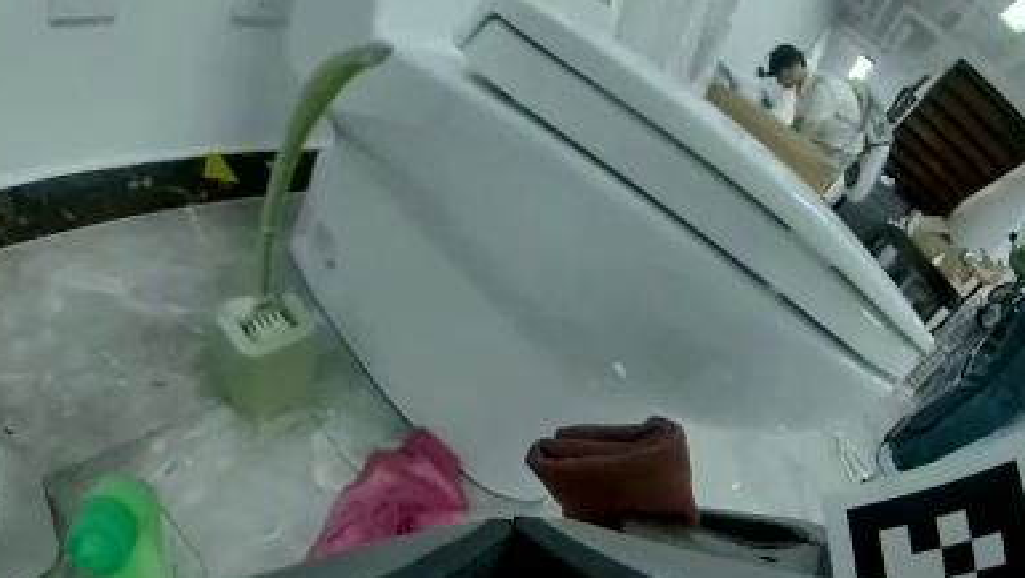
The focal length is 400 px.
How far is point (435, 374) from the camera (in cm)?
45.1
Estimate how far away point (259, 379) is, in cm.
36.6
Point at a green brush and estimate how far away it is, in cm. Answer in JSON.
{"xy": [267, 355], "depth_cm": 35.8}
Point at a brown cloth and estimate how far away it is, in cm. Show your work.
Position in the image: (605, 475)
Edges: (546, 485), (687, 468)
Size in pixels = √((687 − 546)² + (485 − 468)²) = 142 px
Actual size ≈ 7.2 cm
Depth = focal length × actual size / size in pixels = 400 × 7.2 / 142 = 20.3 cm
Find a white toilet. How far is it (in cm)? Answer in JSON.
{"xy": [539, 238], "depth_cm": 25.7}
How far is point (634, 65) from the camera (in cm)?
20.0
